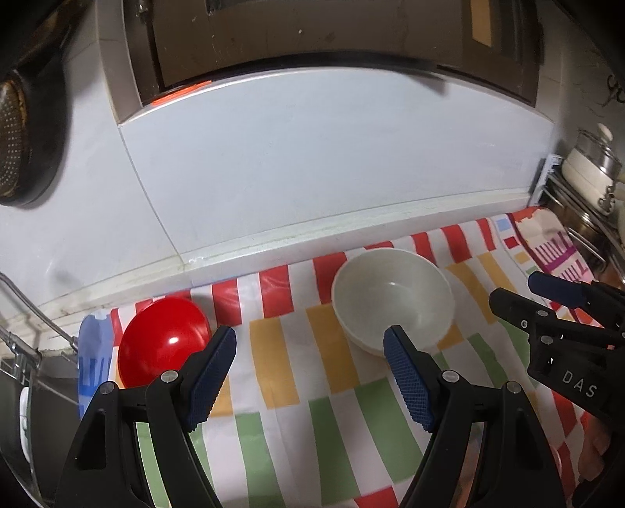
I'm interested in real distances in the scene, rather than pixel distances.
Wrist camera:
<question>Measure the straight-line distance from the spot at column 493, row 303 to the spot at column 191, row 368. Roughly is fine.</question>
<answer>17 centimetres</answer>
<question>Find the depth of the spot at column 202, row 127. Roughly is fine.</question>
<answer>18 centimetres</answer>
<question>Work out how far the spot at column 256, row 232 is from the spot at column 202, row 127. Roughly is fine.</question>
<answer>14 centimetres</answer>
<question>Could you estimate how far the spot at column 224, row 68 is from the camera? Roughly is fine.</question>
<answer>17 centimetres</answer>
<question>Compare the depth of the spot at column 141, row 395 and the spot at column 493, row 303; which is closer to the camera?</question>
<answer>the spot at column 141, row 395</answer>
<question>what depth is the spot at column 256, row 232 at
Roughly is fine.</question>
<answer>28 centimetres</answer>
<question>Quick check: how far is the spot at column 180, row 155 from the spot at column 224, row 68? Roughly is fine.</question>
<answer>10 centimetres</answer>
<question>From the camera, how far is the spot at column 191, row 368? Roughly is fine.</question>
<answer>8 centimetres</answer>
